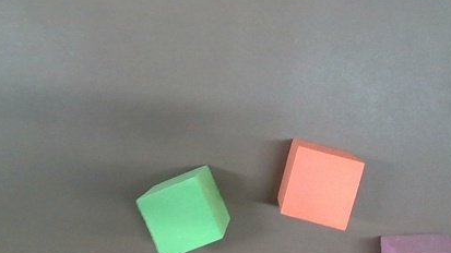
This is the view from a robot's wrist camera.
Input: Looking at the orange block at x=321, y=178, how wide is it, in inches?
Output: 2.5
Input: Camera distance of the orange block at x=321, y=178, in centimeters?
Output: 36.4
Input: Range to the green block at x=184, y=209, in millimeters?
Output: 370
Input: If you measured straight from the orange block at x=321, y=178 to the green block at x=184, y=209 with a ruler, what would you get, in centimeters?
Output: 12.3
